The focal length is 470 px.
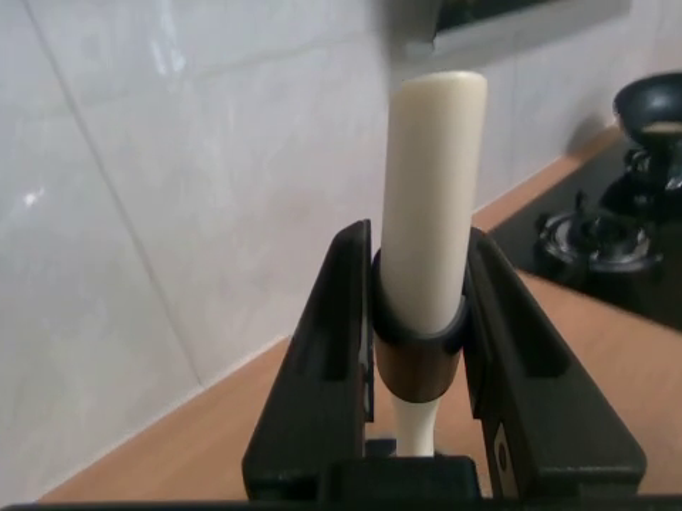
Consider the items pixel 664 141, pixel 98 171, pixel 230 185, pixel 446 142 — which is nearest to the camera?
pixel 446 142

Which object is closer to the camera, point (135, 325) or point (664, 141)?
point (135, 325)

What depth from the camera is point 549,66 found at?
0.920 metres

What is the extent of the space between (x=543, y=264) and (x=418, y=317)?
0.723 m

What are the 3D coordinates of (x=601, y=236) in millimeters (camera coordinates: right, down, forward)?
(439, -33, 745)

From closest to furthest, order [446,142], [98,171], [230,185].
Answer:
[446,142], [98,171], [230,185]

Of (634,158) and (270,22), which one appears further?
(634,158)

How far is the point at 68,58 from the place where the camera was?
1.550ft

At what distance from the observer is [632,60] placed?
1.131 m

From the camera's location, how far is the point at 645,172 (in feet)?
2.893

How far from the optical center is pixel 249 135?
0.625 meters

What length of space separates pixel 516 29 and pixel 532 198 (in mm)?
325

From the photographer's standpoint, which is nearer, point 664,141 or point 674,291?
point 674,291

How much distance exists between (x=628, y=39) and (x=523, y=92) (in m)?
0.439

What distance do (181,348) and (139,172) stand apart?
0.251 m

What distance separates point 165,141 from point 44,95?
4.78 inches

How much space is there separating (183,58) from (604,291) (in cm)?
65.0

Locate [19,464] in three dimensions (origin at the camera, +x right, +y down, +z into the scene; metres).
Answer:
(-0.380, 0.249, 0.574)

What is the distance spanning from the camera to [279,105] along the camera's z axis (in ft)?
2.095

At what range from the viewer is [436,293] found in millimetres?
93

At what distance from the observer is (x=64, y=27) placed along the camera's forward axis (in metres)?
0.463

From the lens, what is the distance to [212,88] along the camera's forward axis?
1.880 feet

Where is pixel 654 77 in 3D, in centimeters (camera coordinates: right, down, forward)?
(72.1, -41.1, 100.8)
